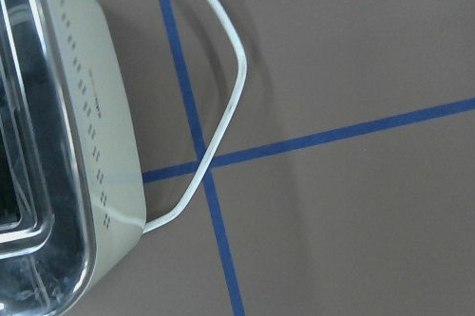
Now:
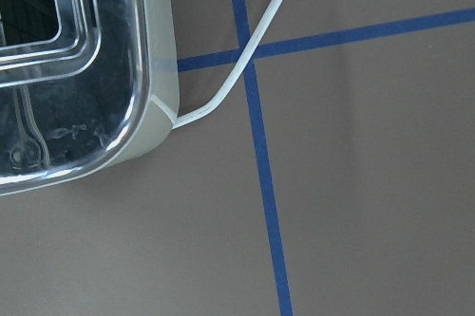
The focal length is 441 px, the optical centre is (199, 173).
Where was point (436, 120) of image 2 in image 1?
[375, 213]
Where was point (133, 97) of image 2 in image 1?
[82, 263]
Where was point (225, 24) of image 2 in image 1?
[184, 140]
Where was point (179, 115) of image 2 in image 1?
[147, 221]
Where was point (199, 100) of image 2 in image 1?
[165, 206]
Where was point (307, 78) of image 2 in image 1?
[258, 182]
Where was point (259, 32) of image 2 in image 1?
[212, 148]
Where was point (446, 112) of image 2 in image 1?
[383, 206]
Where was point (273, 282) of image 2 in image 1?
out of view
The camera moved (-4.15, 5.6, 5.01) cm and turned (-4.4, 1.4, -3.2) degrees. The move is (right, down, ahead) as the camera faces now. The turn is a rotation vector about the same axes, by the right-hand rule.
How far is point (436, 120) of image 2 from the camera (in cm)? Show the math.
In image 1: (375, 213)
Lens distortion: small
Without the rotation = (375, 213) rotated by (4.4, -1.4, 3.2) degrees = (360, 188)
Parallax in x = 360 - 436 = -76 px
Pixels from centre = 360 - 199 = 161 px
Depth = (focal length · move right - pixels from centre · move ahead) / parallax = (441 · (-4.15) - 161 · 5.01) / (-76) = (-1830.15 - 806.61) / (-76) = -2636.76 / (-76) = 34.7 cm
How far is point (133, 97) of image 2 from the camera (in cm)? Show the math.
In image 1: (82, 263)
Lens distortion: small
Without the rotation = (82, 263) rotated by (4.4, -1.4, 3.2) degrees = (68, 222)
Parallax in y = 222 - 97 = 125 px
Pixels from centre = 222 - 173 = 49 px
Depth = (focal length · move down - pixels from centre · move ahead) / parallax = (441 · 5.6 - 49 · 5.01) / 125 = (2469.6 - 245.49) / 125 = 2224.11 / 125 = 17.8 cm
